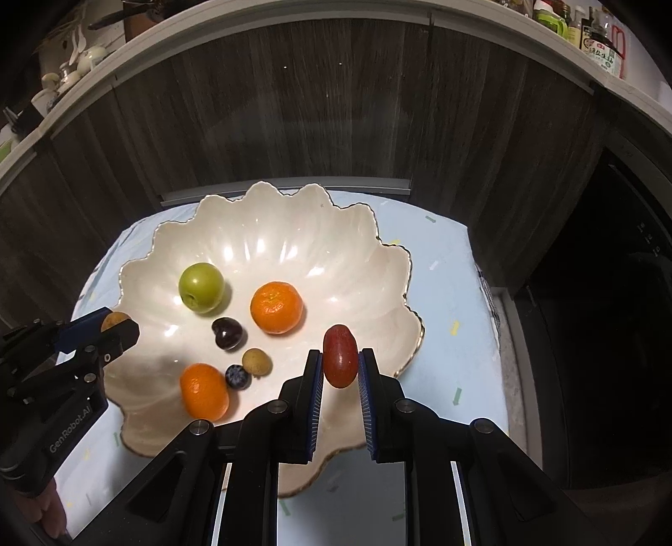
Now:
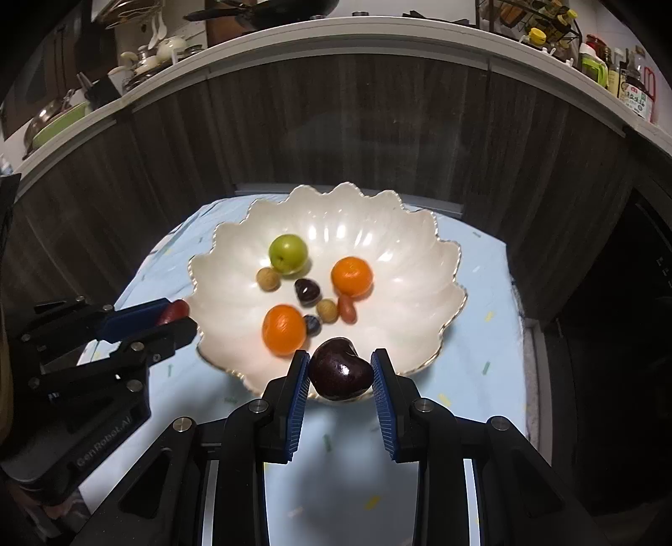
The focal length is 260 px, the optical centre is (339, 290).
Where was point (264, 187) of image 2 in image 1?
[189, 193]
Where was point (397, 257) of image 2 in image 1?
[332, 267]
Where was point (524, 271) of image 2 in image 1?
[487, 242]
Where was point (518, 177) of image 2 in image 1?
[473, 144]
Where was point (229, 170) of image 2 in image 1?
[151, 181]
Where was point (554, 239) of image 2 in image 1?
[517, 206]
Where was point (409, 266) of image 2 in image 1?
[348, 279]
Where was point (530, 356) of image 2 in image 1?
[502, 326]
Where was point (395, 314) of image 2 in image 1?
hidden
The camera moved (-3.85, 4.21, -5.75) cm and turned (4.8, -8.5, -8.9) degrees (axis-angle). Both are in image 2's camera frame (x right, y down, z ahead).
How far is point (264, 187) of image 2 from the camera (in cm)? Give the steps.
Same point in image 1: (189, 193)
Lens distortion: too large to triangulate
Depth ≈ 60.9 cm
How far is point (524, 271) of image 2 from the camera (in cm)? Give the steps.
Same point in image 1: (487, 242)
Lens distortion: too large to triangulate
Depth ≈ 57.2 cm
